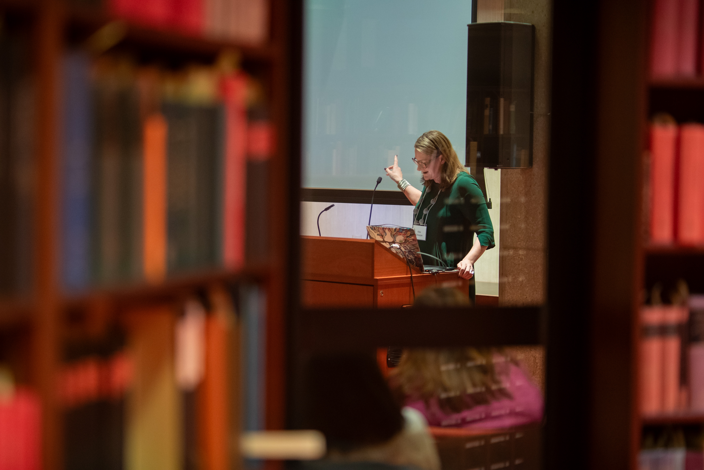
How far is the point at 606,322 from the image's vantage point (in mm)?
3551

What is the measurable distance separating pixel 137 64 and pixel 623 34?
1.56 m

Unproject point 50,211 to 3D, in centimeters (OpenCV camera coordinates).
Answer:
(-43, -3, 169)

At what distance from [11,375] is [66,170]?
322 millimetres

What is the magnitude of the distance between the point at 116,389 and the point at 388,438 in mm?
1648

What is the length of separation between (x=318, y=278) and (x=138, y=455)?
7.64 ft

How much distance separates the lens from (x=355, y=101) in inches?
176

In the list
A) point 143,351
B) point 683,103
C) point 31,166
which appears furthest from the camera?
point 683,103

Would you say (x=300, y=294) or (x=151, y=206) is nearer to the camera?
(x=151, y=206)

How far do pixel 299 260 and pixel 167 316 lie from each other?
4.01 feet

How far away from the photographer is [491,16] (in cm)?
468

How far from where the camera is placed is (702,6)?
3.51 metres

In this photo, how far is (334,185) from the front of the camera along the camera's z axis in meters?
4.56

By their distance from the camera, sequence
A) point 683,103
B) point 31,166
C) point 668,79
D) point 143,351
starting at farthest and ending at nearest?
point 683,103 → point 668,79 → point 143,351 → point 31,166

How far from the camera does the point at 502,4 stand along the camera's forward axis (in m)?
4.92

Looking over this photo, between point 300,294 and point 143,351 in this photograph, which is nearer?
point 143,351

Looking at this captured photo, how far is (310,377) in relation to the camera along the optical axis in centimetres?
351

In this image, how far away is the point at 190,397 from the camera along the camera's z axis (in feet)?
7.34

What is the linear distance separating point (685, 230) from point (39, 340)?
2221mm

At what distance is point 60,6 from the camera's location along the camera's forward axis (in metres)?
1.73

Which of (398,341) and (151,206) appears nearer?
(151,206)

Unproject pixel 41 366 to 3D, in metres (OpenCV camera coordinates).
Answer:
(-0.45, 0.19, 1.72)

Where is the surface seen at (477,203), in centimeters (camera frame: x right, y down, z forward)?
(47, -12, 445)
